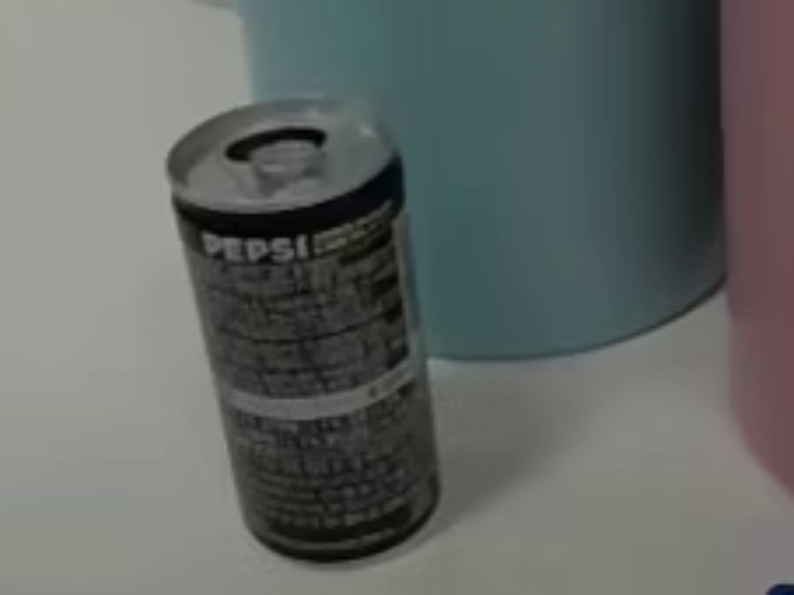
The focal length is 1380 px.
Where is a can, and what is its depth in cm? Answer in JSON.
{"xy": [295, 253], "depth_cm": 29.0}
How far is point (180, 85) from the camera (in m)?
0.612
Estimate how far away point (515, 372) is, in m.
0.393
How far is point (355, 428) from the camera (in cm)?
31.4
